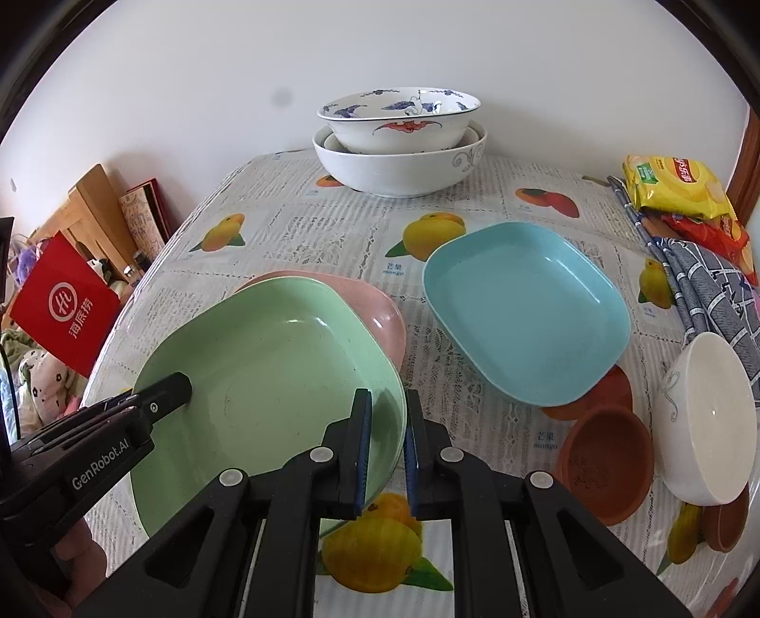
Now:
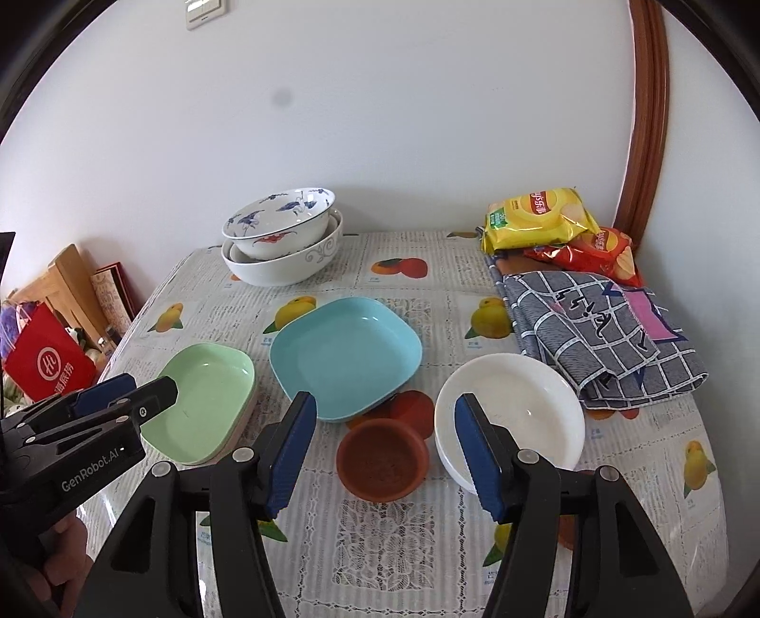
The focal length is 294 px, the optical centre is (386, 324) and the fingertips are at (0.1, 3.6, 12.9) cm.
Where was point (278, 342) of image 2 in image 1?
[429, 268]
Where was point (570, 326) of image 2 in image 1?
[739, 314]
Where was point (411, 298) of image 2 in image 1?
[579, 239]
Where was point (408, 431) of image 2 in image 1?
[637, 422]
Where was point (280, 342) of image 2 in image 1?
[433, 270]
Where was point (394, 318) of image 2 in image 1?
[584, 261]
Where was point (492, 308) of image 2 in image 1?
[655, 272]
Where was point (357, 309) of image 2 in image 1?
[531, 241]
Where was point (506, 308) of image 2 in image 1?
[667, 275]
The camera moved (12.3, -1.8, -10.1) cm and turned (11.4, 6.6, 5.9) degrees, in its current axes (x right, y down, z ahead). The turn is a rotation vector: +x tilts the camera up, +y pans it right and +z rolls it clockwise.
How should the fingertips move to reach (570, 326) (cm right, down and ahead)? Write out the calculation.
Same point in image 1: (739, 314)
Lens distortion: too large to triangulate
Depth ≈ 26.4 cm
Right of the camera ≈ 19.3 cm
Down from the camera ≈ 0.2 cm
From the fingertips = (right, down, depth) - fingertips = (19.3, 0.2, 26.4) - (0.1, 3.6, 12.9) = (19.2, -3.4, 13.5) cm
Between the fingers? no
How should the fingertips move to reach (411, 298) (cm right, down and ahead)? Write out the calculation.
Same point in image 1: (579, 239)
Lens distortion: too large to triangulate
Depth ≈ 37.2 cm
Right of the camera = (x - centre x) · depth / focal length = (411 - 386) · 37.2 / 294 = 3.2 cm
Down from the camera = (y - centre y) · depth / focal length = (298 - 324) · 37.2 / 294 = -3.3 cm
From the fingertips = (right, down, depth) - fingertips = (3.2, -3.3, 37.2) - (0.1, 3.6, 12.9) = (3.1, -6.9, 24.3) cm
Between the fingers? no
